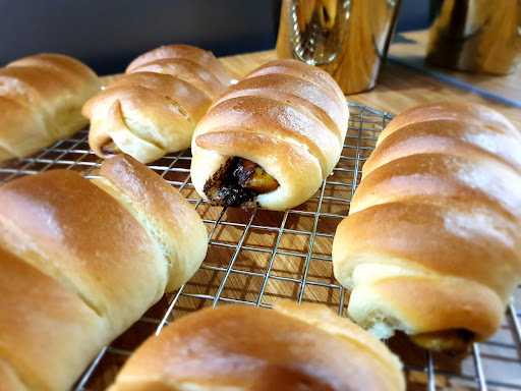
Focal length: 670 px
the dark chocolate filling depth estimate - 12.5 in
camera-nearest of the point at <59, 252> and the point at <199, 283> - the point at <59, 252>
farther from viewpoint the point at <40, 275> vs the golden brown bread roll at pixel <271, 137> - the golden brown bread roll at pixel <271, 137>
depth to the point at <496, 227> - 10.0 in
